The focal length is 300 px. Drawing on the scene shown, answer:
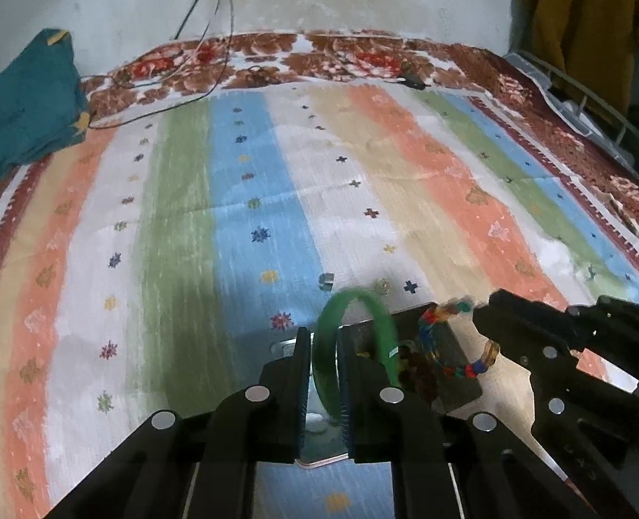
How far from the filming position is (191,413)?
0.217 m

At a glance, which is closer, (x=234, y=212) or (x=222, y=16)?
(x=234, y=212)

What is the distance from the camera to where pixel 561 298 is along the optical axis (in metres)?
0.319

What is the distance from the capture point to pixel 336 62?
0.738 meters

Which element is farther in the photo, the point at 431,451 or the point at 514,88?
the point at 514,88

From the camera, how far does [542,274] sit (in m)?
0.345

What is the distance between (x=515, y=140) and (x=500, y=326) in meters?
0.727

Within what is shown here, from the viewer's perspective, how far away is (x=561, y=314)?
0.111 meters

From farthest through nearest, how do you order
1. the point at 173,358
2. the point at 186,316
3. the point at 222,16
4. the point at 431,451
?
the point at 222,16 → the point at 186,316 → the point at 173,358 → the point at 431,451

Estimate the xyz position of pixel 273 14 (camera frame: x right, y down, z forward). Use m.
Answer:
(-0.149, -0.778, 0.718)

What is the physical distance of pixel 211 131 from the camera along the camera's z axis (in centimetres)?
49.8

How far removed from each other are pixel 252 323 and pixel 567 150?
96.6 cm

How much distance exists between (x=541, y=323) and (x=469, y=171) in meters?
0.441

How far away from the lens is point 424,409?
7.0cm

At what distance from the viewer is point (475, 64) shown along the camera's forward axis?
831 mm

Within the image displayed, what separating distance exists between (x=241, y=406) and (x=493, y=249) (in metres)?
0.398

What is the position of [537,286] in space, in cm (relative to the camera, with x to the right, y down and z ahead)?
(29.3, 3.6, 33.1)

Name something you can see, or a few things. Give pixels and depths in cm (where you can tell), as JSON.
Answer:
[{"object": "green bangle", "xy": [357, 308]}, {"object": "small pale ornament", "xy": [382, 286], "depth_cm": 31.9}, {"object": "bead bracelet", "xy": [435, 333]}, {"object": "shiny metal box", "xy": [455, 382]}]
